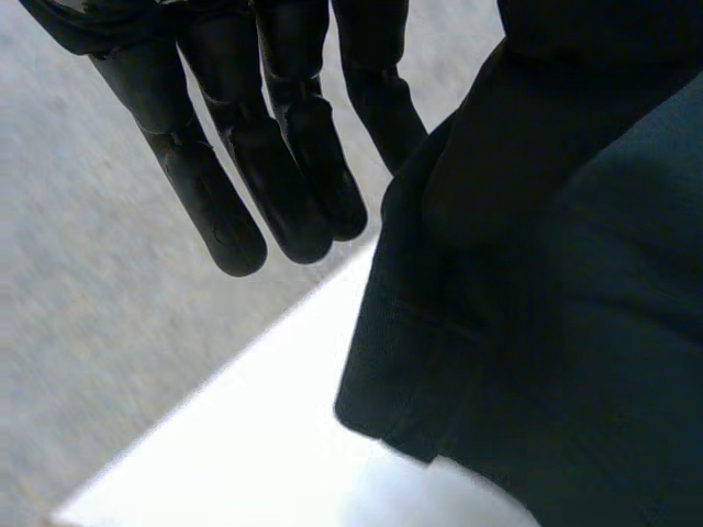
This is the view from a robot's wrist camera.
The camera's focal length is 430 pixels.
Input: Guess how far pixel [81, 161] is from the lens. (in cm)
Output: Pixel [81, 161] sits about 54.6cm away.
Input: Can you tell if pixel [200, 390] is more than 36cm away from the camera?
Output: Yes
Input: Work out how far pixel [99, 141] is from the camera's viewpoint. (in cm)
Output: 55.2cm or so.
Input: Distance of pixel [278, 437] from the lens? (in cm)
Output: That's 40.1cm.
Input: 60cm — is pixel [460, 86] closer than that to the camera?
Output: No
